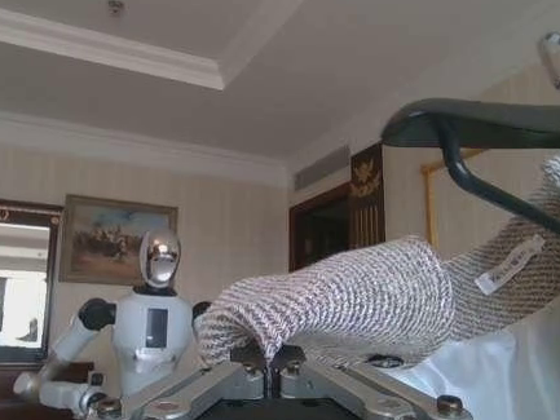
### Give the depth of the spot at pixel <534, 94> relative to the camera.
~95.2 inches

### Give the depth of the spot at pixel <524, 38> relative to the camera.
~98.1 inches

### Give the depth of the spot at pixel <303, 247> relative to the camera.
~162.6 inches

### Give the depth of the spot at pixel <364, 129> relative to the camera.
~136.8 inches

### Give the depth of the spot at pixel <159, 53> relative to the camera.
~114.3 inches

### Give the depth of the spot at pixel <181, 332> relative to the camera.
~71.6 inches

